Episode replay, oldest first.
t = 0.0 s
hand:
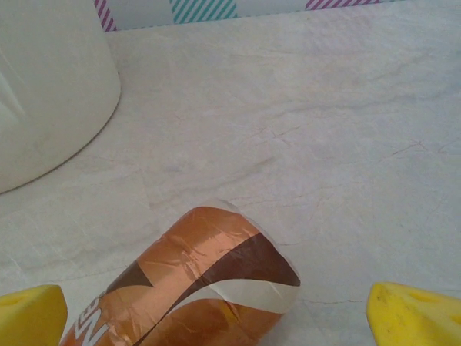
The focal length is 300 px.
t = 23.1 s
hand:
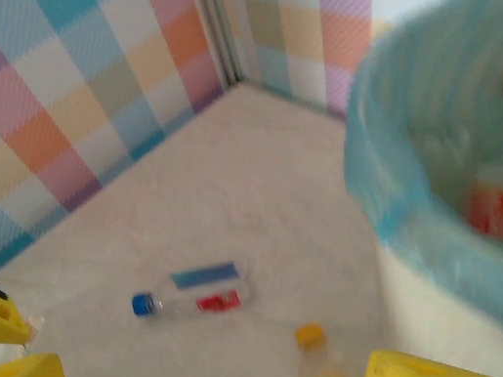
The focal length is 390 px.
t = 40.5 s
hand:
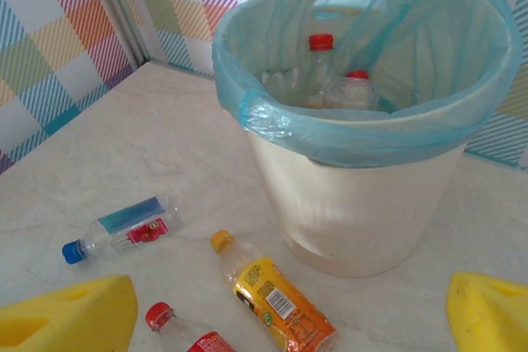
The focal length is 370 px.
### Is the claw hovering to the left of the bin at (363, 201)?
Yes

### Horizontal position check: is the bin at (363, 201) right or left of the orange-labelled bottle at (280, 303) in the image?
Right

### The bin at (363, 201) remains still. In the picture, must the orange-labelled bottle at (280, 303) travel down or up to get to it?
Up

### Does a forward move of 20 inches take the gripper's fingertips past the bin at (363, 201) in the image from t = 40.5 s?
Yes

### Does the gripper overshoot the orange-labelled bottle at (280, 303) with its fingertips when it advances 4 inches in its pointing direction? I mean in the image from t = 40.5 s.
No

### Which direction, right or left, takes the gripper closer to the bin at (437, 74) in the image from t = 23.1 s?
Right

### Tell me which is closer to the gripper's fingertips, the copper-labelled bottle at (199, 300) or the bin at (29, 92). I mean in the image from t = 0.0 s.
The copper-labelled bottle

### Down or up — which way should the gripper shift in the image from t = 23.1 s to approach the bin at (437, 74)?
Up

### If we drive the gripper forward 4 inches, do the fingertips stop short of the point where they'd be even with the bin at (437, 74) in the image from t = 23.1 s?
Yes

